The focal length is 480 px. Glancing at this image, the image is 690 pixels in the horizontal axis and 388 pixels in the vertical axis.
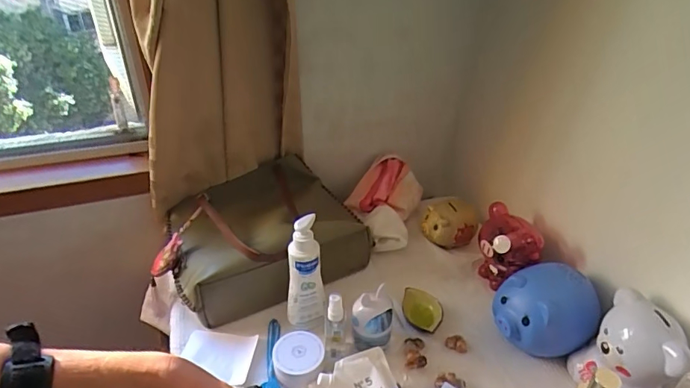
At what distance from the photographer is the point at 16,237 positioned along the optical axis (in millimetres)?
935

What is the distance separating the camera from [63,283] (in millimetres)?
977

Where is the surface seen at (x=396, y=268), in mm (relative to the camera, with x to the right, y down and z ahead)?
(102, 146, 942)

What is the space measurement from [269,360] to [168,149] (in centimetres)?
42.7

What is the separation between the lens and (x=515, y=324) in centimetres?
72.2

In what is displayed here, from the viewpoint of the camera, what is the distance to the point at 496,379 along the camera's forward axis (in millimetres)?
717

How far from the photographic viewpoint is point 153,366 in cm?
41.0

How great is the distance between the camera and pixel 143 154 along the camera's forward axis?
0.960 meters

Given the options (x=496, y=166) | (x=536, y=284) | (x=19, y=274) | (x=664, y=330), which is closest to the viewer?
(x=664, y=330)

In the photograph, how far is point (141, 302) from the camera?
39.26 inches

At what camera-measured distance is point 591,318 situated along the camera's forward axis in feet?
2.315

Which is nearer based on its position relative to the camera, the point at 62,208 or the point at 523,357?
the point at 523,357

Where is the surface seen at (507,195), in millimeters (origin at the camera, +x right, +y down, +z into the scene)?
(436, 3, 1285)

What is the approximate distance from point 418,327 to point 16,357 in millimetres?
568

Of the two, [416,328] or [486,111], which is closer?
[416,328]

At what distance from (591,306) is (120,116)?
1.000m

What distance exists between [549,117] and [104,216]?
0.950 metres

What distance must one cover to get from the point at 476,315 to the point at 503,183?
1.728 feet

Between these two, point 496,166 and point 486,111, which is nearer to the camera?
point 486,111

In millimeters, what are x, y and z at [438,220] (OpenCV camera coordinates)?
(182, 51, 928)

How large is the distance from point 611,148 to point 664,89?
0.161 meters

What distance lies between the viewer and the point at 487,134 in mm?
1145

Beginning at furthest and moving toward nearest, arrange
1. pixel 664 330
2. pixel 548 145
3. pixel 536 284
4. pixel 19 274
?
1. pixel 548 145
2. pixel 19 274
3. pixel 536 284
4. pixel 664 330
